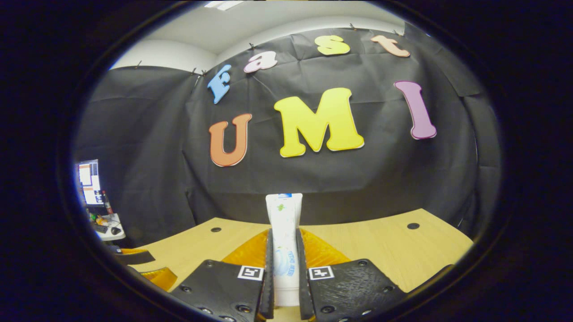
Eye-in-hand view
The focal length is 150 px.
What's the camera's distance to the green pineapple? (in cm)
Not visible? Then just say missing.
missing
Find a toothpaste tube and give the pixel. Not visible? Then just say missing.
(283, 219)
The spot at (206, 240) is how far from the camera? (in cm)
42.4
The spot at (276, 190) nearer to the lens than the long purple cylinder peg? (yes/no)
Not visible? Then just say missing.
missing
